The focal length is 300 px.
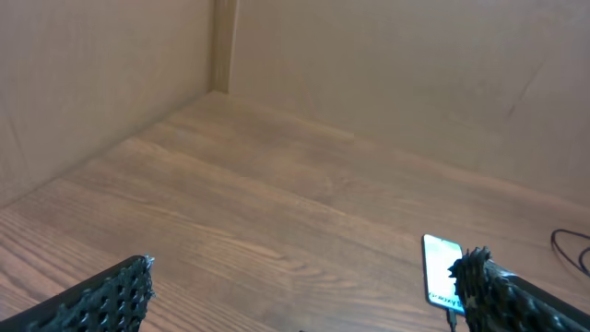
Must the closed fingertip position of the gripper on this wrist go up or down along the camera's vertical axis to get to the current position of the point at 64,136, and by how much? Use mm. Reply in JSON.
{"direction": "up", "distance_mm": 92}

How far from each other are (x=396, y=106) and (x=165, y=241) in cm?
69.3

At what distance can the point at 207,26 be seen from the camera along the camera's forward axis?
0.903 metres

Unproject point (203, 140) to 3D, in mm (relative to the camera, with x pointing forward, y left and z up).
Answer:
(759, 234, 66)

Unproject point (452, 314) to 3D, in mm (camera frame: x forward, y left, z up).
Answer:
(471, -248, -234)

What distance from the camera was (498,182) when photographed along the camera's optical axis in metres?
0.847

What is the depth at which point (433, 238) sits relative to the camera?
0.605 metres

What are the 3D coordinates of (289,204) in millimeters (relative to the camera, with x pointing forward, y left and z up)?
(622, 14, -78)

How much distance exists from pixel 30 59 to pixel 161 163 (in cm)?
27.7

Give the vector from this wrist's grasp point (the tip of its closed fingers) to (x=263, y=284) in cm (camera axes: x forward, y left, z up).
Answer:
(36.7, 4.9, -14.8)

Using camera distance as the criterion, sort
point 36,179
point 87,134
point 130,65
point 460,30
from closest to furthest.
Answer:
point 36,179, point 87,134, point 130,65, point 460,30

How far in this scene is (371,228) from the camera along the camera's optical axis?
23.85 inches

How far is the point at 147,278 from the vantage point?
0.317 feet

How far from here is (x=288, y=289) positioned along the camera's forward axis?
0.464 metres

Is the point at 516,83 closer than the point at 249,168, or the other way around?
the point at 249,168

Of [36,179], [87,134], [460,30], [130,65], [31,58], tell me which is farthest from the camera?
[460,30]

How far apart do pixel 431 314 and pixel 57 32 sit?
2.500 ft

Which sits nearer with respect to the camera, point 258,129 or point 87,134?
point 87,134

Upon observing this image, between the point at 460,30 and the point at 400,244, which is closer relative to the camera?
the point at 400,244

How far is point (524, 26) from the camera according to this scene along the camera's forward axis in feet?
2.251

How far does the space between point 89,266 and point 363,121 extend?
29.68 inches

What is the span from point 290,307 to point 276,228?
15.5 cm

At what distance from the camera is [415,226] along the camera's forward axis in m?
0.634

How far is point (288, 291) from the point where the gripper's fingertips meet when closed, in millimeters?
397

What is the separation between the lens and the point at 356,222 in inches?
24.03

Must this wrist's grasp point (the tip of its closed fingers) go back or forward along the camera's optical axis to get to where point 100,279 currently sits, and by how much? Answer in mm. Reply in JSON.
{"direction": "back", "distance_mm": 20}

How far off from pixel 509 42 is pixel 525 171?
36.4 cm
